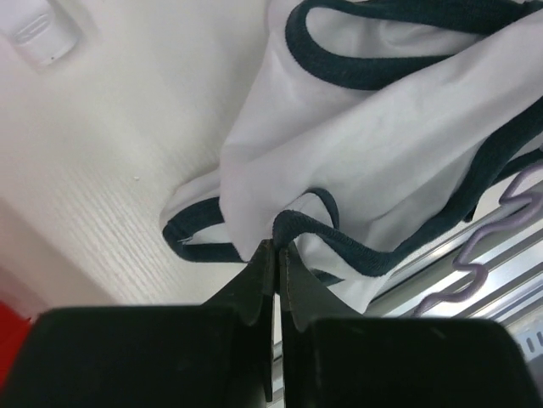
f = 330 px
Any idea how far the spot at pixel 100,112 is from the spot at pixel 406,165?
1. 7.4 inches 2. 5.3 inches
1
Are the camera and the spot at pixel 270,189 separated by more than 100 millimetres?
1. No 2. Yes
2
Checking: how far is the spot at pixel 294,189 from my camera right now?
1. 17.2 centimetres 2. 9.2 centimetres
1
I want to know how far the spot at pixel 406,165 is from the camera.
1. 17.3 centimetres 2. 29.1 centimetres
1
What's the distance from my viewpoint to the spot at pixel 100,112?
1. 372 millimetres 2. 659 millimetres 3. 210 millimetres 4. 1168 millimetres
3
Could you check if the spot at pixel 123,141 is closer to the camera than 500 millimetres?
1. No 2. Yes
2
